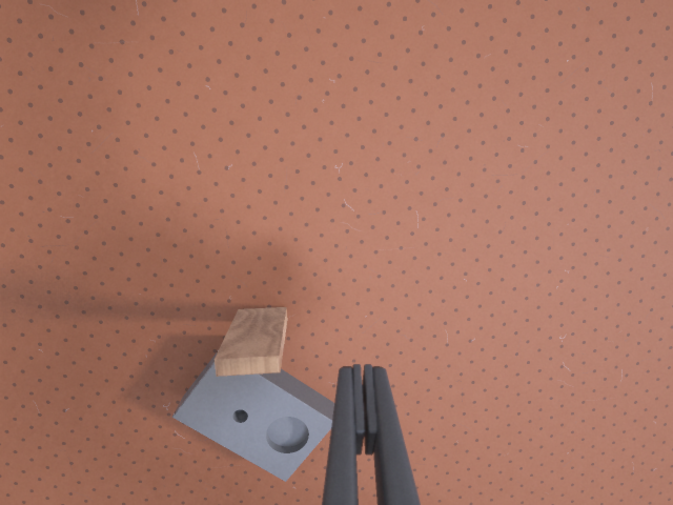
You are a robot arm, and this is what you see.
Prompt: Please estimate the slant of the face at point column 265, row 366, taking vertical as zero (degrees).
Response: 89

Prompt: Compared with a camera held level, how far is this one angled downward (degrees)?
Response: 76

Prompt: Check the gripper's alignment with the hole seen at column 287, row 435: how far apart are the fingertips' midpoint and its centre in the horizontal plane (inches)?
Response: 2.9

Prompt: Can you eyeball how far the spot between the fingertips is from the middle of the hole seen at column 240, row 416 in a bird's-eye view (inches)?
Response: 3.0

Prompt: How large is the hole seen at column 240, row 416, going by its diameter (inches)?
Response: 0.3

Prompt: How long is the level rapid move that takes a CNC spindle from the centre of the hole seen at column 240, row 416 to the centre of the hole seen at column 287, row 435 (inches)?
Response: 1.0

